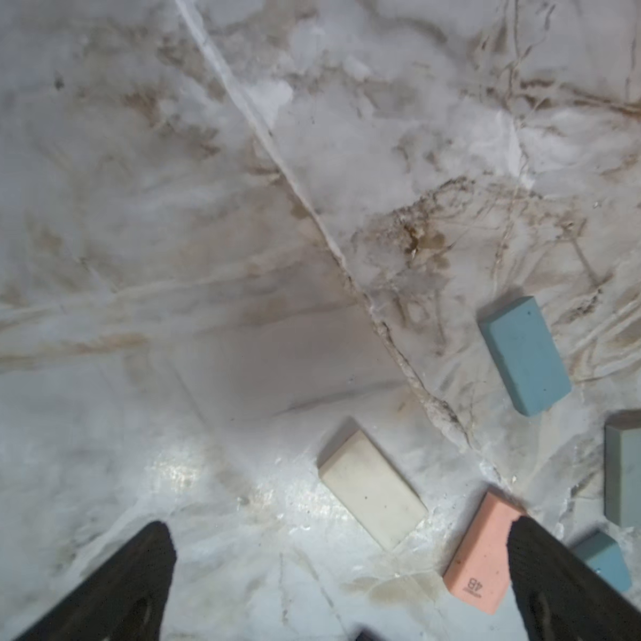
(1) If this photo were rotated a quarter turn counterclockwise, would the pink eraser at (478, 555) end up above or below the white eraser at (372, 482)?
Solution: Above
(2) From the camera's viewpoint, on which side of the pink eraser at (478, 555) is the white eraser at (372, 482) not located: left or right?
Solution: Right
